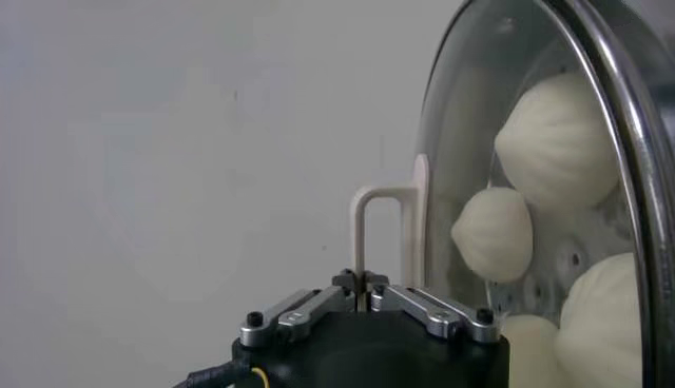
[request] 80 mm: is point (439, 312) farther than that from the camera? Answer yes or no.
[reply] Yes
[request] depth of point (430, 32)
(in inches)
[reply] Point (430, 32) is at a depth of 19.8 in.
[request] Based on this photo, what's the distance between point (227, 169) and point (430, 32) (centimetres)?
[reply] The actual distance between point (227, 169) and point (430, 32) is close to 36.2 cm.
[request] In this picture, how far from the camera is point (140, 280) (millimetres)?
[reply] Relative to the camera, point (140, 280) sits at a depth of 538 mm.
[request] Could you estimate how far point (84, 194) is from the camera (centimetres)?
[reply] The z-distance from the camera to point (84, 194) is 52.6 cm.
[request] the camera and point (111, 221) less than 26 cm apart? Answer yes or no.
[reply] No
